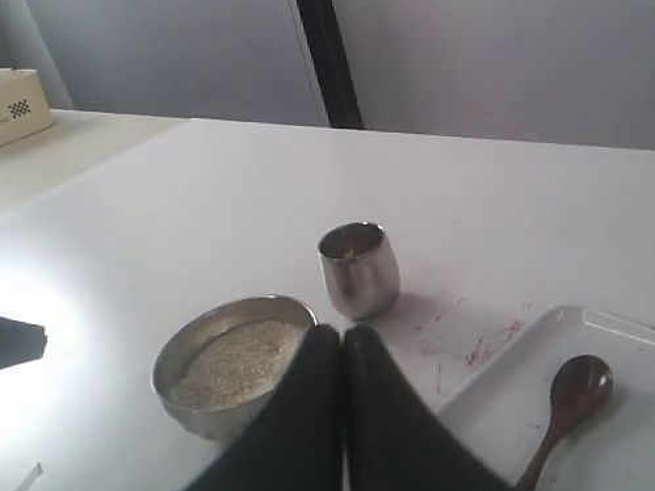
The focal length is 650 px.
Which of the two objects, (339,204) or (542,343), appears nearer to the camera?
(542,343)

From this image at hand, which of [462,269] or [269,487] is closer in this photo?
[269,487]

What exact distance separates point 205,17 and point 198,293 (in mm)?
1237

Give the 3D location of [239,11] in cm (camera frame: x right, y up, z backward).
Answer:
(-23.2, 61.8, -167.4)

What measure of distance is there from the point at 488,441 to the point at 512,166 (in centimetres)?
46.9

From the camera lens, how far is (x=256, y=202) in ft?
3.123

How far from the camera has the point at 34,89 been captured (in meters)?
1.672

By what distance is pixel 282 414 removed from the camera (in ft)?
0.270

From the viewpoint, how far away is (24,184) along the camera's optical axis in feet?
4.200

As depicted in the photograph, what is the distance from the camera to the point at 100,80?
2.308 metres

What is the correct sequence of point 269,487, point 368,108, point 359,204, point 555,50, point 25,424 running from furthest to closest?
1. point 368,108
2. point 555,50
3. point 359,204
4. point 25,424
5. point 269,487

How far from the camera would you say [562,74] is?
1252 millimetres

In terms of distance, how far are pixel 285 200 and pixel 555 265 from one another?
1.368 feet

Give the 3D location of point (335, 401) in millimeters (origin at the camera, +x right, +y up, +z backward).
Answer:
(1, -24, -104)

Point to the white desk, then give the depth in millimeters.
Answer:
[546,201], 763 millimeters

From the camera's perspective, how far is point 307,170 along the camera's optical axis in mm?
1016

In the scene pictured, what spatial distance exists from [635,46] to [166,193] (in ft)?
2.839

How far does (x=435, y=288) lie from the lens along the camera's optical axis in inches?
26.01
